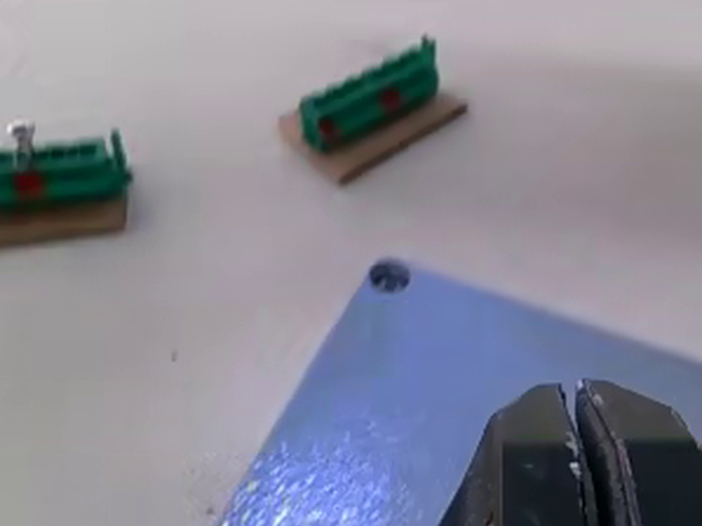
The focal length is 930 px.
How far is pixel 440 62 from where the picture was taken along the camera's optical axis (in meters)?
0.303

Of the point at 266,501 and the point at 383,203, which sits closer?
the point at 266,501

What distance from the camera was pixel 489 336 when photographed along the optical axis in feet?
0.521

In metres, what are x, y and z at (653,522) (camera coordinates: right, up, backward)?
(0.022, -0.019, -0.064)

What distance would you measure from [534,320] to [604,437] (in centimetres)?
8.8

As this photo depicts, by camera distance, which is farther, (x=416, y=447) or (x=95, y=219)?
(x=95, y=219)

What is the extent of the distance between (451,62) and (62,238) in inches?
5.18

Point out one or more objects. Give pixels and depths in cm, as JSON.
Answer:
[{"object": "lid", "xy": [442, 393], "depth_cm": 15.2}]

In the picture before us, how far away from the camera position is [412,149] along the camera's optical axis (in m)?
0.277

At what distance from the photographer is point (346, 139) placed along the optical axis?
26.8cm

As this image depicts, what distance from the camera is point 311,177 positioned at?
0.270 meters

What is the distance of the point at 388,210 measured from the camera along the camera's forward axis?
261 mm

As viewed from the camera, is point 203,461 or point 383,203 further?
point 383,203

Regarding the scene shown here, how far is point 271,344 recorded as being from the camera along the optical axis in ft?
0.762

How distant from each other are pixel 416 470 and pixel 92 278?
135 mm

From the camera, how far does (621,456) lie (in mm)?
71

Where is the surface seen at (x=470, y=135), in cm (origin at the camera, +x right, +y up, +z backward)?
(3.7, 3.8, -28.0)

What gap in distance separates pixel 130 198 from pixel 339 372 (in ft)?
0.430
